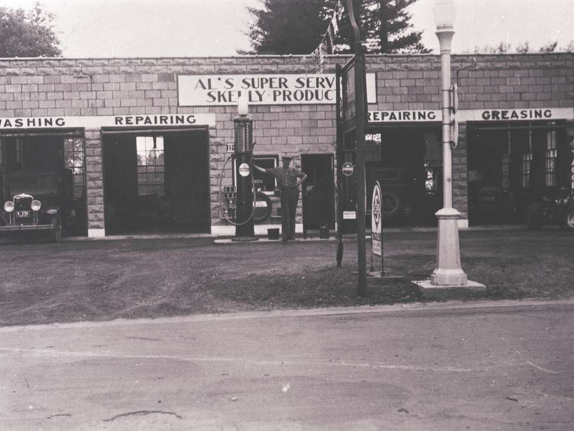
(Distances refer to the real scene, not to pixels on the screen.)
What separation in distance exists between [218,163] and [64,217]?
4796 mm

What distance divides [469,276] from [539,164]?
45.7 feet

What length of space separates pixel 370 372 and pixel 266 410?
3.86ft

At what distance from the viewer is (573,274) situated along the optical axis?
9686 mm

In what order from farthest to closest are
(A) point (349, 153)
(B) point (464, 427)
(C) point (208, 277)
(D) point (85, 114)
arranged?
(D) point (85, 114), (A) point (349, 153), (C) point (208, 277), (B) point (464, 427)

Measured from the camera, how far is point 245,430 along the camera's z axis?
4.07 m

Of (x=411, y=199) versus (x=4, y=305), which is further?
(x=411, y=199)

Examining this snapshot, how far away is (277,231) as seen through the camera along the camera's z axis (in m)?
16.8

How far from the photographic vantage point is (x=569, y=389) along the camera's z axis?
4.74 meters

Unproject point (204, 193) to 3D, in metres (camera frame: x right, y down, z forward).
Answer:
(-3.05, -0.83, 24.61)

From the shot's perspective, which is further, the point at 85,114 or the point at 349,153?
the point at 85,114

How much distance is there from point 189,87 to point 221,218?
4.02m

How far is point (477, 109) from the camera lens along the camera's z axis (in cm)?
2055

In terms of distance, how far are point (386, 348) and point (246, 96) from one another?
14949 mm

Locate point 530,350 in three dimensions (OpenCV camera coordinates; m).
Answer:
(2.16, 1.19, 5.87)

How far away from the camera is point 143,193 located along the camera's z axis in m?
25.2

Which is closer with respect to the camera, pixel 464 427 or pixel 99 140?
pixel 464 427

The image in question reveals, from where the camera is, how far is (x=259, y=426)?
13.6 ft

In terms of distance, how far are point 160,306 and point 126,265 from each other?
3375 millimetres

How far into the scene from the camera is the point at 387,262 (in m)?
11.1

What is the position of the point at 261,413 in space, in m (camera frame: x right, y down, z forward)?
(-0.17, 1.30, 4.36)

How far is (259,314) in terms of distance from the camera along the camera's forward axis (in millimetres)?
8199

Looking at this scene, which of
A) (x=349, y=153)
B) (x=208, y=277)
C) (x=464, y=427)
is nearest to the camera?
(x=464, y=427)
